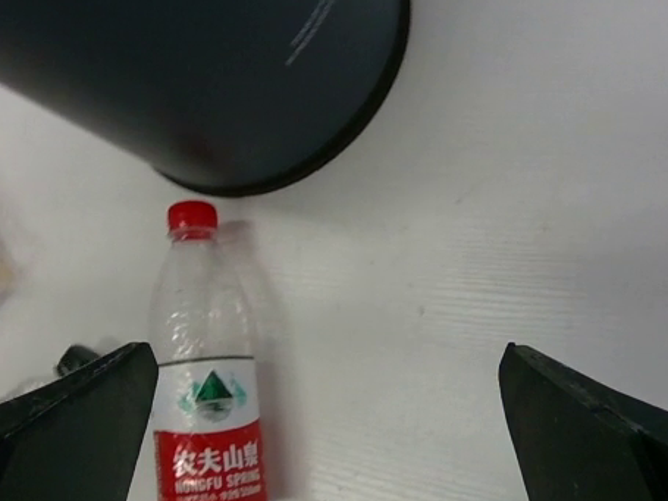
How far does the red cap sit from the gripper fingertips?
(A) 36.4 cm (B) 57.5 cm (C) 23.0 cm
C
